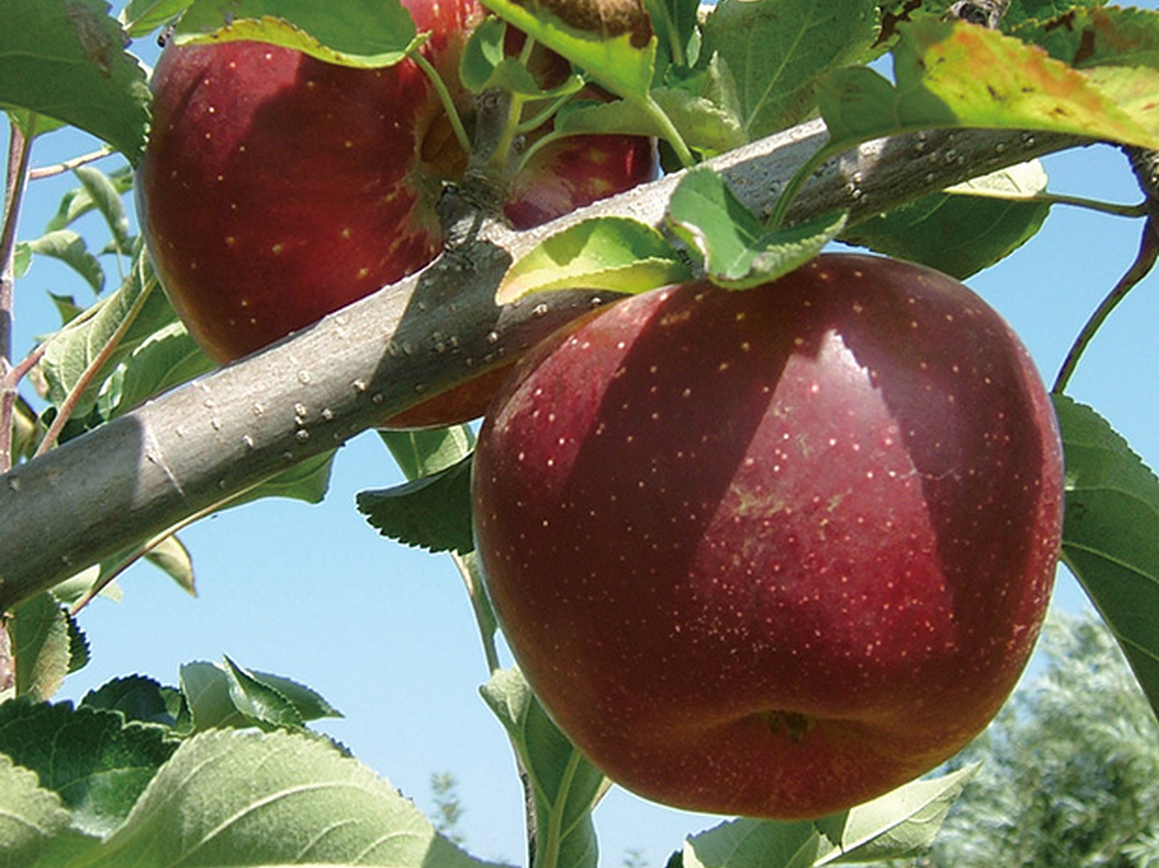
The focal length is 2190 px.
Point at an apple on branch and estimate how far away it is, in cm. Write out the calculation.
Position in the image: (771, 534)
Opposite edges: (502, 624), (1057, 434)
Apparent span = sqrt((1057 - 502)**2 + (624 - 434)**2) = 587 px
Real span ~ 8.1 cm
Distance = focal length * real span / apparent span = 2190 * 8.1 / 587 = 30.2 cm
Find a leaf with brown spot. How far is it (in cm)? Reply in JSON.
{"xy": [1062, 88], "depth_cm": 25.9}
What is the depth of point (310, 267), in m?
0.360
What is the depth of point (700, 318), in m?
0.305
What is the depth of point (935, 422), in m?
0.301
